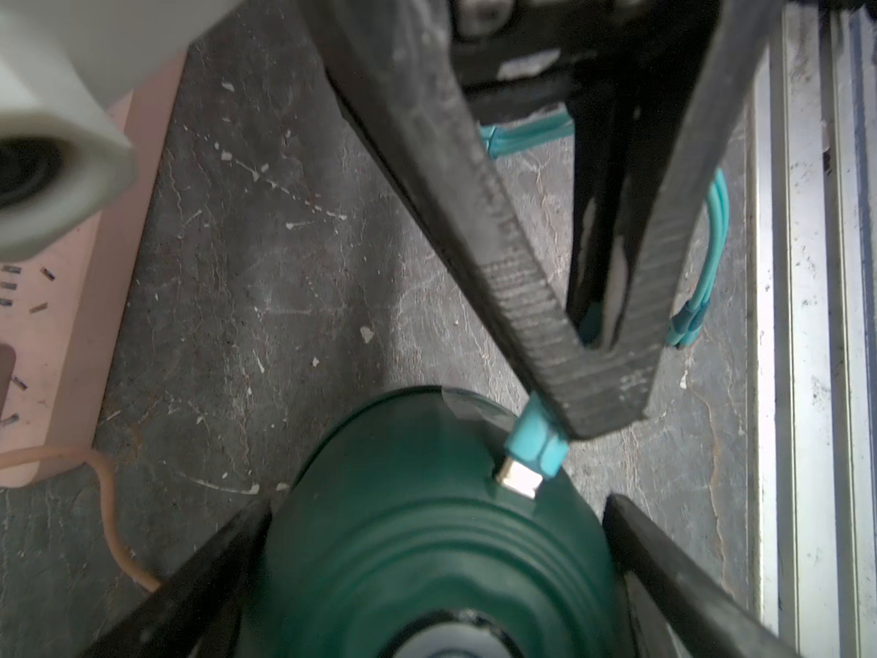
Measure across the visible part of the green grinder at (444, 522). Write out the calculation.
Physical span ≈ 7.0 cm
Edges: (272, 522), (598, 522)
Apparent span = 598 - 272 = 326 px
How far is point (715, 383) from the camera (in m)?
0.187
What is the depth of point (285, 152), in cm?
18.9
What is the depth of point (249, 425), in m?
0.172
